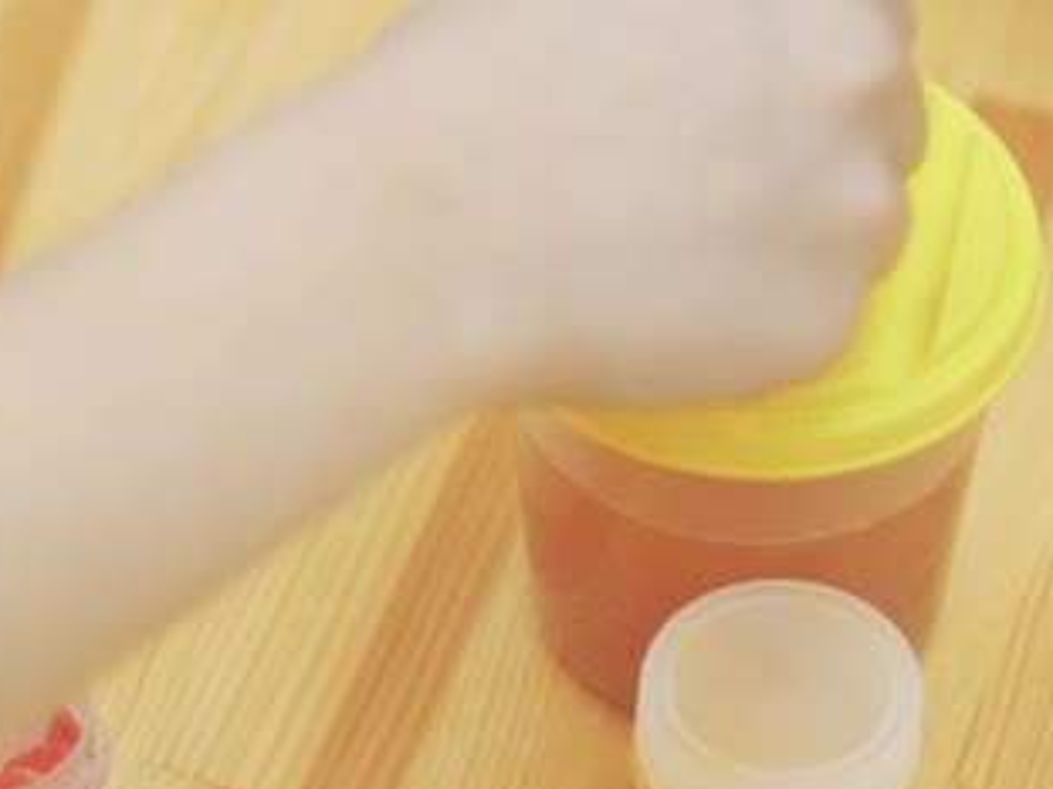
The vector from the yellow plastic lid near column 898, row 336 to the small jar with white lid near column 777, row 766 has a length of 6.1 centimeters.
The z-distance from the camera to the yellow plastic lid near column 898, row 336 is 56.8 centimeters.
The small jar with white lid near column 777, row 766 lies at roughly 59.5 centimeters from the camera.
